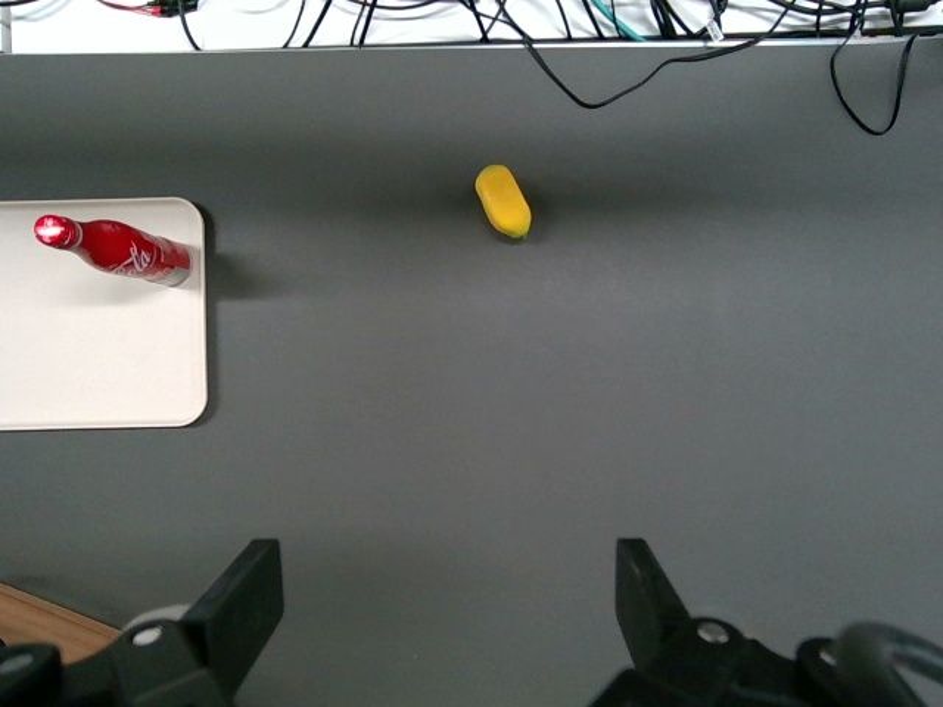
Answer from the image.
What would you say the width of the bottle at pixel (120, 251) is (cm)? Digits only.
5.0
Check which of the bottle at pixel (120, 251) and the tray at pixel (89, 355) is farther from the camera.
tray
Please give distance of the bottle at pixel (120, 251) from the tray at pixel (89, 355). Measure in cm. Digits only.
19.1
